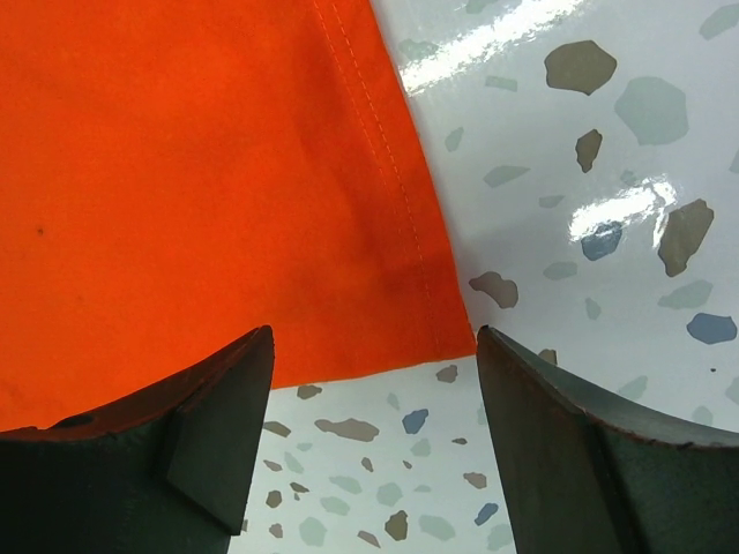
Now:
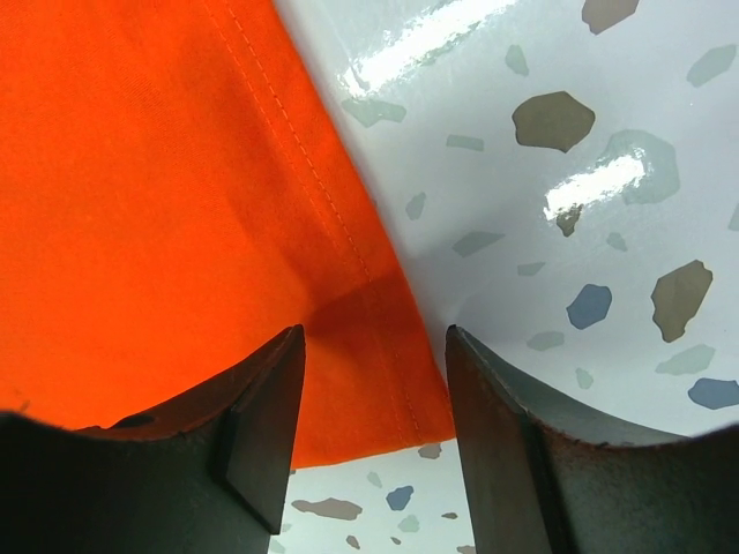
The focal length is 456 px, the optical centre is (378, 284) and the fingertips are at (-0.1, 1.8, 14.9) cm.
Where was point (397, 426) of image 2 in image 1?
[419, 342]
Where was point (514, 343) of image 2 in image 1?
[532, 271]
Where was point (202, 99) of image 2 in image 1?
[282, 34]
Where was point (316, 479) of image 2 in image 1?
[340, 397]
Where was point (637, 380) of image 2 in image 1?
[642, 312]
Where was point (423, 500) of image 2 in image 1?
[436, 424]
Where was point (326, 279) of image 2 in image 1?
[369, 203]
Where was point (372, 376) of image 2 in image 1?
[400, 295]
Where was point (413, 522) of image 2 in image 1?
[425, 446]
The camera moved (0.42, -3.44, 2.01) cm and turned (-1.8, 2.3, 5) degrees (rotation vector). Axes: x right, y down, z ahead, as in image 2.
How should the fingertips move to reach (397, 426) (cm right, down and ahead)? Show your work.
In image 1: (419, 342)
Lens distortion: small
Corrected for the turn = (419, 342) rotated by (1.8, -2.3, -5) degrees = (405, 324)
Disparity in y = 324 − 426 = -102 px
Pixels from centre = 324 − 284 = 40 px
Depth = (focal length × move down − pixels from centre × move ahead) ÷ disparity = (456 × (-3.44) − 40 × 2.01) ÷ (-102) = (-1568.64 − 80.4) ÷ (-102) = -1649.04 ÷ (-102) = 16.2 cm
Right of the camera = (x − centre x) × depth ÷ focal length = (397 − 378) × 16.2 ÷ 456 = 0.7 cm
Down from the camera = (y − centre y) × depth ÷ focal length = (426 − 284) × 16.2 ÷ 456 = 5.0 cm
Offset = (right, down, depth) − fingertips = (0.7, 5.0, 16.2) − (-0.1, 1.8, 14.9) = (0.8, 3.2, 1.3) cm
Is that point where the fingertips would close? no
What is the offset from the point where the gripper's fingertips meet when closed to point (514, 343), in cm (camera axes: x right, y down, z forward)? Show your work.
In image 1: (532, 271)
Lens distortion: small
Corrected for the turn = (532, 271) rotated by (1.8, -2.3, -5) degrees = (510, 244)
Disparity in y = 244 − 343 = -99 px
Pixels from centre = 244 − 284 = -40 px
Depth = (focal length × move down − pixels from centre × move ahead) ÷ disparity = (456 × (-3.44) − (-40) × 2.01) ÷ (-99) = (-1568.64 − (-80.4)) ÷ (-99) = -1488.24 ÷ (-99) = 15.0 cm
Right of the camera = (x − centre x) × depth ÷ focal length = (514 − 378) × 15.0 ÷ 456 = 4.5 cm
Down from the camera = (y − centre y) × depth ÷ focal length = (343 − 284) × 15.0 ÷ 456 = 1.9 cm
Offset = (right, down, depth) − fingertips = (4.5, 1.9, 15.0) − (-0.1, 1.8, 14.9) = (4.6, 0.1, 0.1) cm
Is that point where the fingertips would close? maybe
